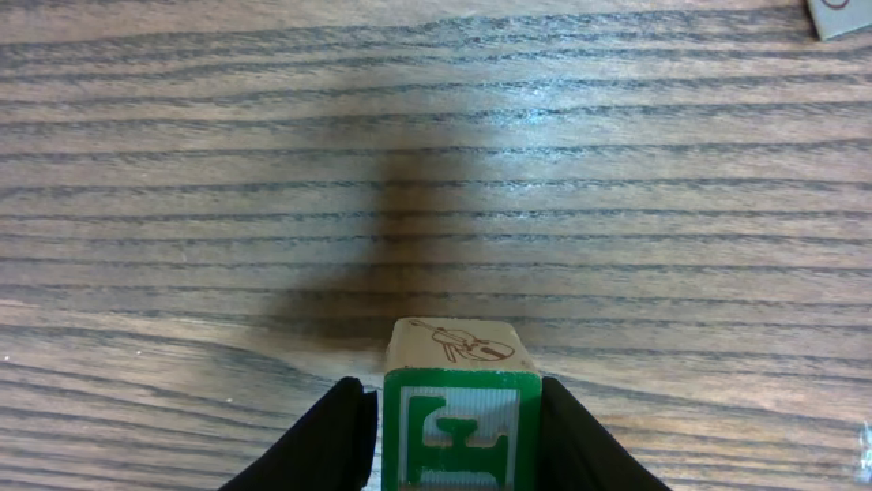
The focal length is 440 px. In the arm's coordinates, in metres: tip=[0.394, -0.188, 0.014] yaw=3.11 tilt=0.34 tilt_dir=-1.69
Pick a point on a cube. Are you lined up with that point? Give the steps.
Cube: pixel (461, 377)
Where the gripper would land: (432, 402)
Error right in the image ≈ 0.005 m
Error up in the image ≈ 0.011 m
Image right, in the arm's axes = (cos(yaw), sin(yaw)) = (cos(3.11), sin(3.11)) = (-1.000, 0.032)
Image up, in the arm's axes = (-sin(yaw), cos(yaw)) = (-0.032, -1.000)
Move = error right * image right + error up * image up = 0.005 * (-1.000, 0.032) + 0.011 * (-0.032, -1.000) = (-0.005, -0.011) m
Target = tip + move = (0.394, -0.188) + (-0.005, -0.011) = (0.389, -0.199) m
Length of the move = sqrt((-0.005)^2 + (-0.011)^2) = 0.012 m
Lined up (within 0.02 m)? 0.012 < 0.02, so yes
